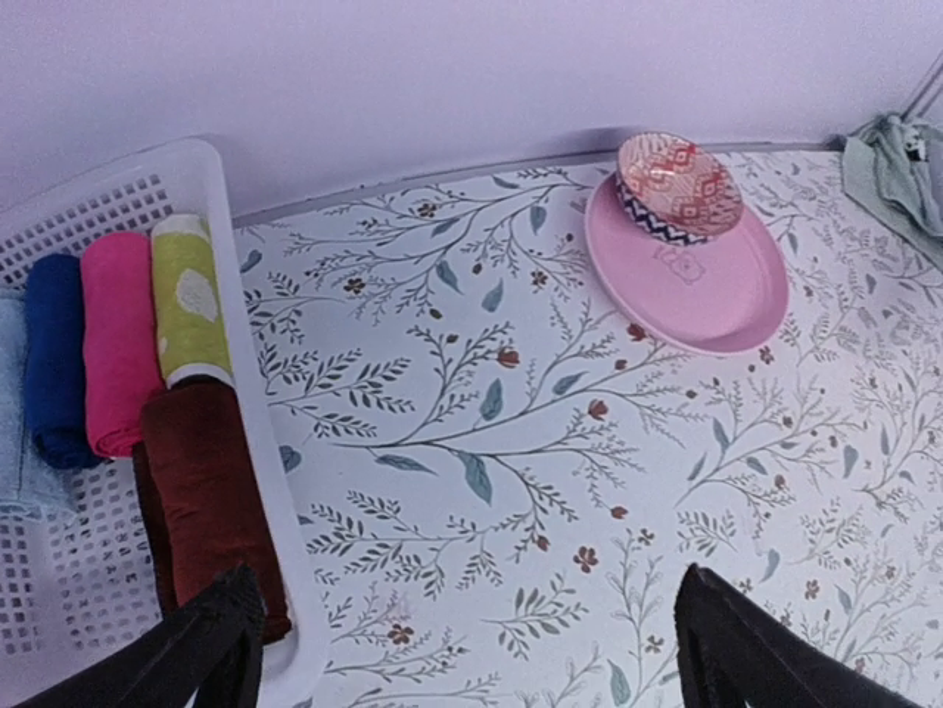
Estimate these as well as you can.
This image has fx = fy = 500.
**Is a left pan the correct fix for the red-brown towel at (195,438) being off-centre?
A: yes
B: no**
A

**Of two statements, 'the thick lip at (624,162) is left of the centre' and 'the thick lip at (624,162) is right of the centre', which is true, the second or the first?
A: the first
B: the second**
B

